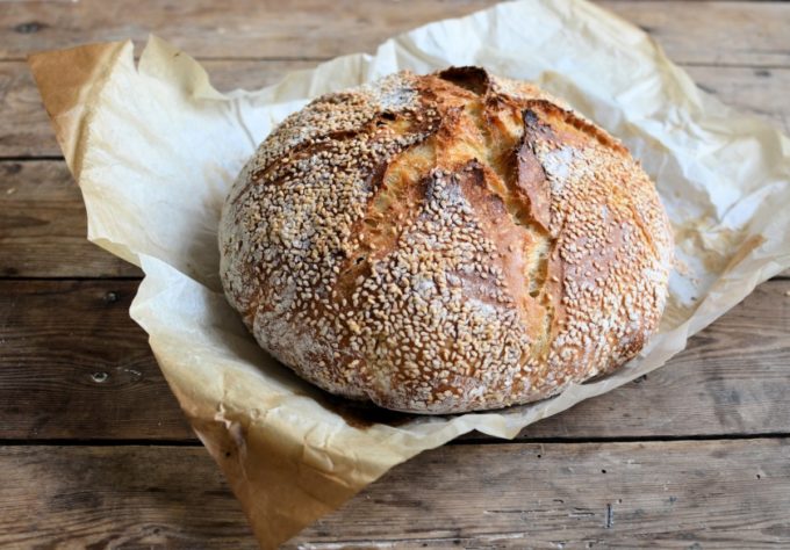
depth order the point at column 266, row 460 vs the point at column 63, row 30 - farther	point at column 63, row 30
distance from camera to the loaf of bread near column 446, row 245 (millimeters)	634
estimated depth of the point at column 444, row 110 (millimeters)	680
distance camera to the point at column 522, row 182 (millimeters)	654
